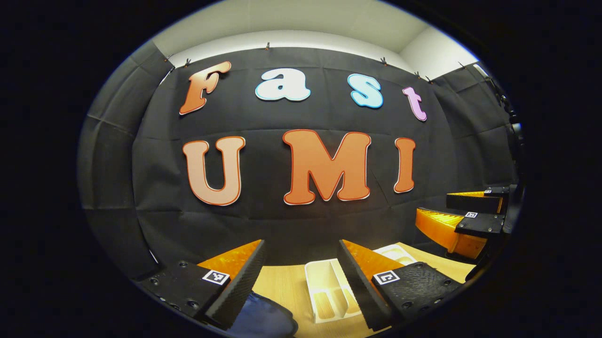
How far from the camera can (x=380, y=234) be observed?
0.643 metres

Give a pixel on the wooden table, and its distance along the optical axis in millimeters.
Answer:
[286, 287], 461 millimeters

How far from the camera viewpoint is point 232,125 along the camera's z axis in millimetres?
543

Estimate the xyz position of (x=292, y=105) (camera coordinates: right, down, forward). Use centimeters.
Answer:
(-3.1, -32.0, 56.2)

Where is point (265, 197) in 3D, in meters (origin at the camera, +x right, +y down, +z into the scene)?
(-0.134, 0.109, 0.575)

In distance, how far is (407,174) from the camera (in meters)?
0.640

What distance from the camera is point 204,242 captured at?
57.5 cm

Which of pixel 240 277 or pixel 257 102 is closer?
pixel 240 277

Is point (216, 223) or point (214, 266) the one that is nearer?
point (214, 266)

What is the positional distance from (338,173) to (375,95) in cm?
51.2

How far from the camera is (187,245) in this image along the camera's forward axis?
1.809 feet

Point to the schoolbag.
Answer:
(263, 319)

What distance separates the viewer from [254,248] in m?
0.111

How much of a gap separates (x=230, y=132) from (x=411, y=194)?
96.0cm

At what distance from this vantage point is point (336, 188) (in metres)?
0.591

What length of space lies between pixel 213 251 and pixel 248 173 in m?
0.518

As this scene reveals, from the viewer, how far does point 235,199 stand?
0.569 metres

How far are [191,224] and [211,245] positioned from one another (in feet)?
0.524

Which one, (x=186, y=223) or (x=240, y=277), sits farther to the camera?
(x=186, y=223)
